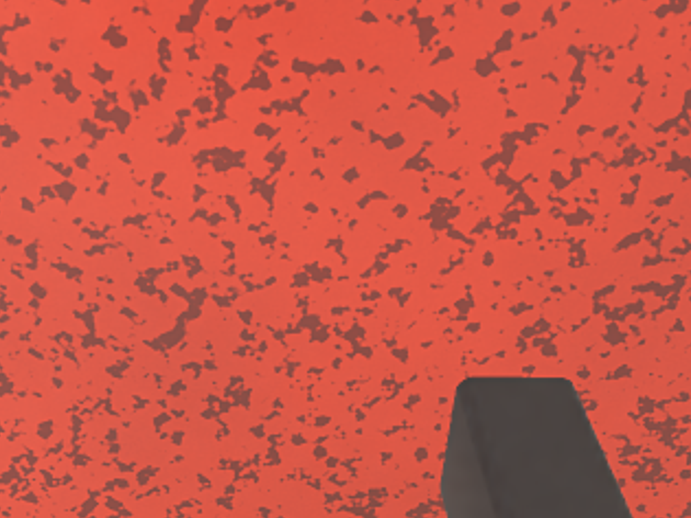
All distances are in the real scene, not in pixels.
Say how far pixel (545, 297) is from pixel (685, 218).
Answer: That's roughly 29 millimetres.
Tell me how far into the scene pixel (244, 165) sits, measured from the camera.
Answer: 181 millimetres from the camera.
Is the camera closer to pixel (16, 490) than to pixel (222, 27)?
Answer: nope
